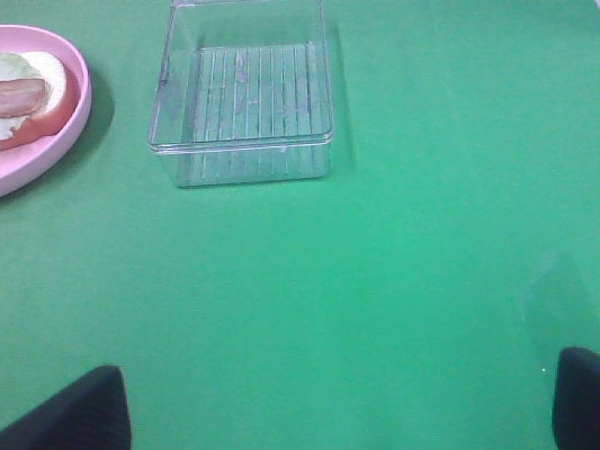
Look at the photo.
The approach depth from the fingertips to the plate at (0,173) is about 13 in.
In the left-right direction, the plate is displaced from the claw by 10 in left.
